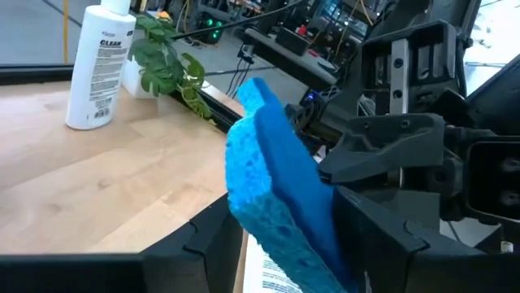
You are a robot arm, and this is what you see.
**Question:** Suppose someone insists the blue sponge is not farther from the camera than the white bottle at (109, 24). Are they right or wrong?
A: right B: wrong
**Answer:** A

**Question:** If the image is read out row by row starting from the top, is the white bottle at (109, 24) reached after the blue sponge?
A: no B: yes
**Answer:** A

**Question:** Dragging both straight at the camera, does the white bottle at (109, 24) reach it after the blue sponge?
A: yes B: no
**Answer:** A

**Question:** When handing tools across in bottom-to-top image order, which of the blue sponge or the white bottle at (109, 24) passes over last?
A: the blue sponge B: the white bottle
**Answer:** B

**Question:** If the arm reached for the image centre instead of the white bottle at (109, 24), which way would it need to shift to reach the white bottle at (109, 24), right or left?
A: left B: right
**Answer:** A

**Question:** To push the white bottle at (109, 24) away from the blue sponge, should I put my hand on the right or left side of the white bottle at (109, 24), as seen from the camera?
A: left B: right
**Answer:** B

